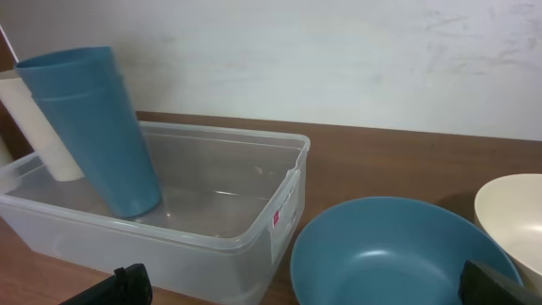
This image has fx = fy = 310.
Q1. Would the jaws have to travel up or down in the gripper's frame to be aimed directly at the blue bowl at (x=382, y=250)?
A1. down

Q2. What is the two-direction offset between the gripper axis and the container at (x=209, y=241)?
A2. left by 66mm, down by 72mm

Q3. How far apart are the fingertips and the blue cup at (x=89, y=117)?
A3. about 328mm

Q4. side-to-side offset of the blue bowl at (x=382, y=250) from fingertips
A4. right by 86mm

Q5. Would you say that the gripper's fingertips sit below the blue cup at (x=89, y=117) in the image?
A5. yes

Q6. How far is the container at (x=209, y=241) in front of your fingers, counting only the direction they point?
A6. about 110mm

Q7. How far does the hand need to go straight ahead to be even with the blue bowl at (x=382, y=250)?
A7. about 178mm

